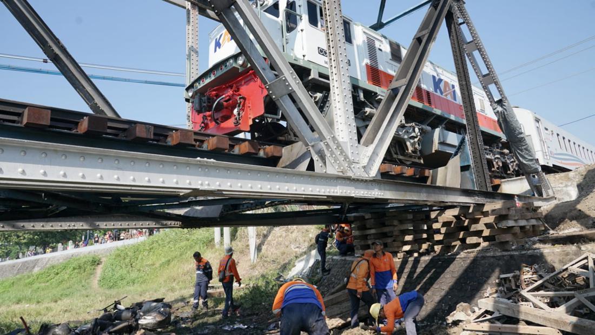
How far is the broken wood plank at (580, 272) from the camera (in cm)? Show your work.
Opposite edges: (567, 267), (591, 274)
True size ≈ 36.7 cm
Size in pixels = √((591 - 567)² + (274 - 267)²) = 25 px
Focal length ≈ 400 px
Distance from the camera = focal length · true size / size in pixels = 400 · 36.7 / 25 = 587.2 cm
